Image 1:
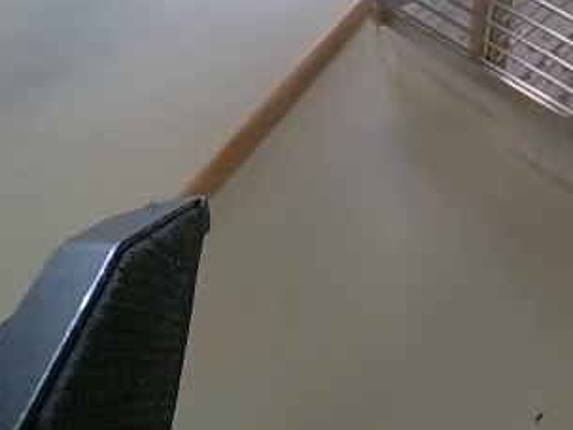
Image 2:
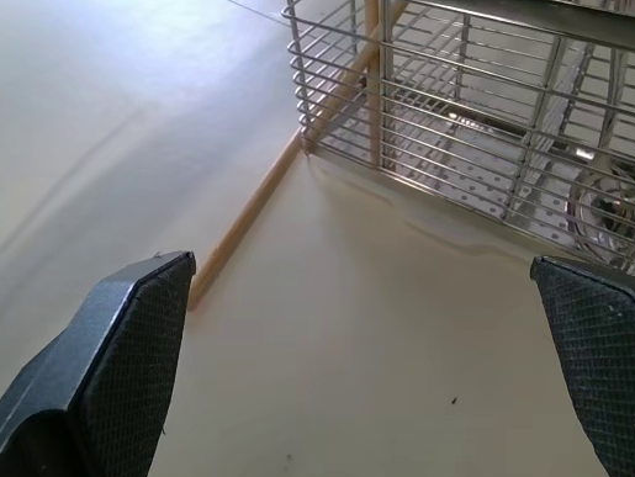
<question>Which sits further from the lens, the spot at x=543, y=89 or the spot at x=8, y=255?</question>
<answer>Given the spot at x=8, y=255 and the spot at x=543, y=89, the farther one from the lens is the spot at x=8, y=255.</answer>
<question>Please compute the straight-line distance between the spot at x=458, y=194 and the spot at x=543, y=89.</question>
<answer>As the crow flies, the spot at x=458, y=194 to the spot at x=543, y=89 is 10.3 cm.</answer>
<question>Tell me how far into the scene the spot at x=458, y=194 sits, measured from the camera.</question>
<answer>The camera depth at the spot at x=458, y=194 is 30.3 cm.</answer>
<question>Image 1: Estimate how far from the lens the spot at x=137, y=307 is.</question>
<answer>From where the picture was taken, the spot at x=137, y=307 is about 7.8 cm away.</answer>
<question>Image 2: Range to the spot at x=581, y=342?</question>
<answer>In camera coordinates, the spot at x=581, y=342 has a depth of 8.7 cm.</answer>
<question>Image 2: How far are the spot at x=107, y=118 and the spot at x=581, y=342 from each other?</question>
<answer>Taking depth into account, the spot at x=107, y=118 and the spot at x=581, y=342 are 39.3 cm apart.</answer>
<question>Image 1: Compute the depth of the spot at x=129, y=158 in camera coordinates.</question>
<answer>The distance from the camera to the spot at x=129, y=158 is 30.8 cm.</answer>
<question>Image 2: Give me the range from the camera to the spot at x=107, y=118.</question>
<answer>The distance between the lens and the spot at x=107, y=118 is 39.1 cm.</answer>
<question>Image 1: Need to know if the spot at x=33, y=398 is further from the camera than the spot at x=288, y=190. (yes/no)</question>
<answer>no</answer>
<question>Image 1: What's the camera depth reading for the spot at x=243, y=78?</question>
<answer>From where the picture was taken, the spot at x=243, y=78 is about 32.9 cm away.</answer>
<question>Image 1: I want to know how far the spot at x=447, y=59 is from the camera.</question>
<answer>The range from the camera to the spot at x=447, y=59 is 32.2 cm.</answer>
